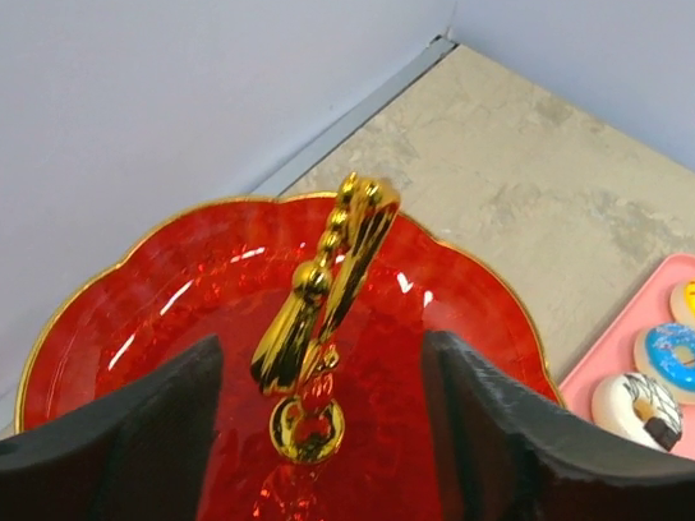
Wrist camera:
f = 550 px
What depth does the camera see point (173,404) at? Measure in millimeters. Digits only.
108
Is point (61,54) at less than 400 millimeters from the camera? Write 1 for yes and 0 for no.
1
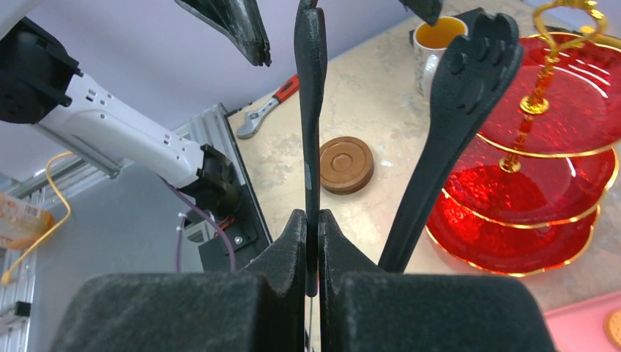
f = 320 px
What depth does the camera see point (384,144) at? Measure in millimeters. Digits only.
607
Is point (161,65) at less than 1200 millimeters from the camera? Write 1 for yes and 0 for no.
1
